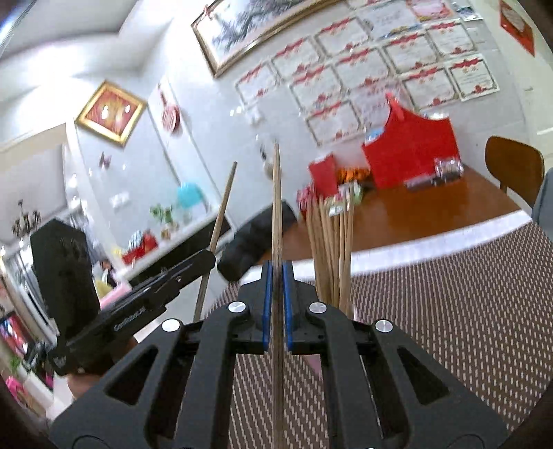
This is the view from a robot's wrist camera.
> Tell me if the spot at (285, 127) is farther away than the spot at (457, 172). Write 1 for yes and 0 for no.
1
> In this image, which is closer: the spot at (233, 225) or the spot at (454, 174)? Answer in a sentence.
Out of the spot at (233, 225) and the spot at (454, 174), closest to the camera is the spot at (454, 174).
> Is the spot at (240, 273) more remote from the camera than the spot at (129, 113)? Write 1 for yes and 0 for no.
0
